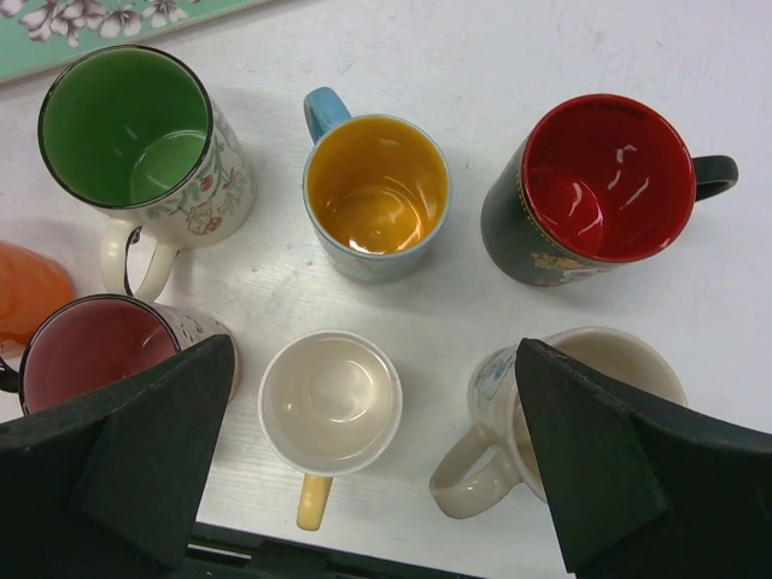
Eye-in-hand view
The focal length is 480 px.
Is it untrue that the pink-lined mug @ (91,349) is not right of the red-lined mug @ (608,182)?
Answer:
no
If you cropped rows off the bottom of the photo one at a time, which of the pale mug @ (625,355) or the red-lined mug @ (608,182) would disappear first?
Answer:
the pale mug
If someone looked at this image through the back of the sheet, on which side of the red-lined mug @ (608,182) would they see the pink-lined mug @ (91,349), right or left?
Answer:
right
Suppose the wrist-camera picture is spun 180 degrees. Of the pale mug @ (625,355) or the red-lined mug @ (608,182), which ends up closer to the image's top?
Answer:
the pale mug
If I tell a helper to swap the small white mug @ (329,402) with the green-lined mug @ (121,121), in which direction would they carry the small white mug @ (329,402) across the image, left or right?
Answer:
left
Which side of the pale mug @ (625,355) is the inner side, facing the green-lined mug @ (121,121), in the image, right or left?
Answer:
left
